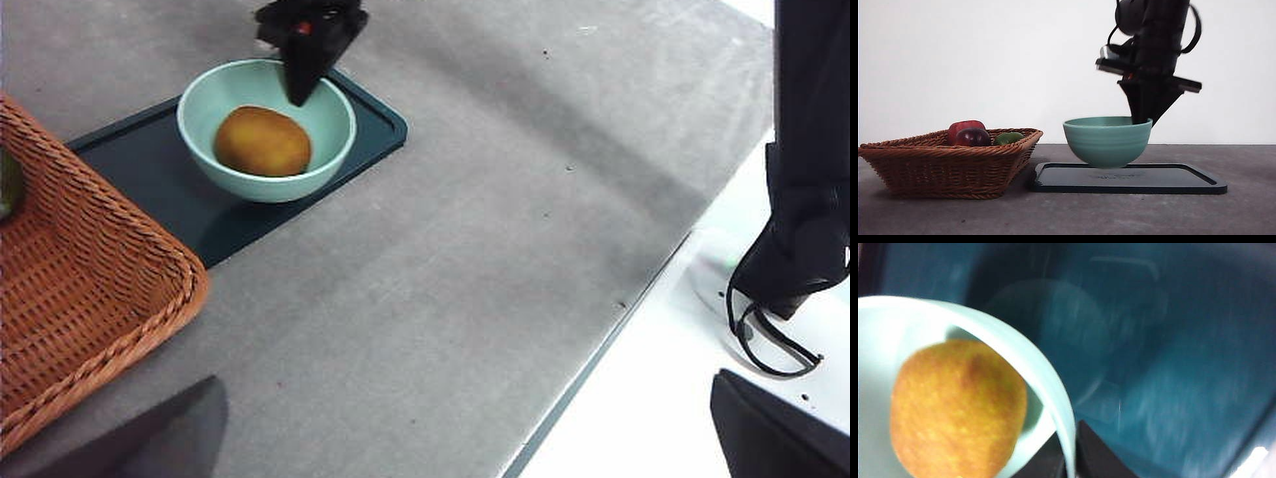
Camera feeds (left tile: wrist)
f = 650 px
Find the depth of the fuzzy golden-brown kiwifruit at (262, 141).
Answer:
about 50.9 centimeters
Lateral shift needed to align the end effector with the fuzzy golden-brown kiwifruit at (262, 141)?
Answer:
left: 16.4 centimeters
